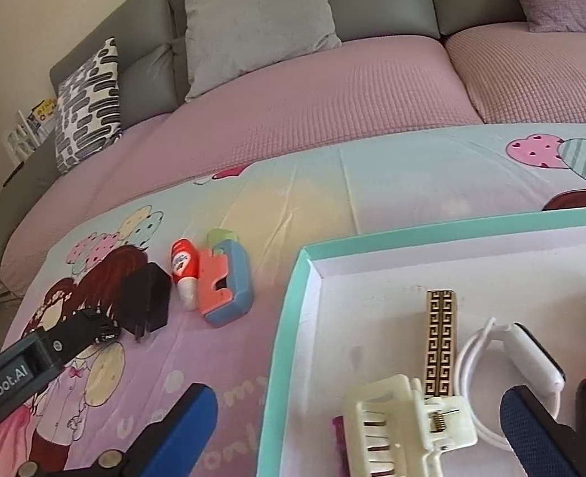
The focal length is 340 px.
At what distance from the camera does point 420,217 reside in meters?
0.233

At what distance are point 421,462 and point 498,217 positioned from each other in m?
0.139

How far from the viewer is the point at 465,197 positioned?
0.229 meters

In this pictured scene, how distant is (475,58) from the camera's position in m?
0.497

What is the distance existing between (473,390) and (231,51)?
83.2 centimetres

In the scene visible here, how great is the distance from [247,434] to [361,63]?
0.598 meters

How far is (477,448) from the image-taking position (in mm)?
118

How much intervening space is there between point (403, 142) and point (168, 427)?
310mm

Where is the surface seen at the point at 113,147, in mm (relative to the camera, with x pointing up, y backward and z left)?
(299, -951, 572)

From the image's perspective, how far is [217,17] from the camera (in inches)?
28.46

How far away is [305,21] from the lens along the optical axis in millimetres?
676

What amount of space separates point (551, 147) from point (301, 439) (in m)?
0.301

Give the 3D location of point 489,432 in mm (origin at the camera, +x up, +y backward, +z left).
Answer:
(-80, -108, -80)

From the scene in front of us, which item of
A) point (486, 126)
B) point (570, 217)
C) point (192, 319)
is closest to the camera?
point (570, 217)

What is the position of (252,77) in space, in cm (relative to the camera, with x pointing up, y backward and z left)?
(36.3, -71.2, 10.4)

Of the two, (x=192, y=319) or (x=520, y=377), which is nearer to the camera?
(x=520, y=377)

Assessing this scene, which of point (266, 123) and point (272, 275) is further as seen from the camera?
point (266, 123)

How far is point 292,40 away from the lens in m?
0.694

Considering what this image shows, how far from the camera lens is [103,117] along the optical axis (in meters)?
0.960

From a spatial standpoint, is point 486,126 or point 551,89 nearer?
point 486,126

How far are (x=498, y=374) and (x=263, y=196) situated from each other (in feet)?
0.841

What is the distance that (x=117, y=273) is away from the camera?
0.355 metres

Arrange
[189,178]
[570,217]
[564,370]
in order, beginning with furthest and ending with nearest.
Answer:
[189,178], [570,217], [564,370]
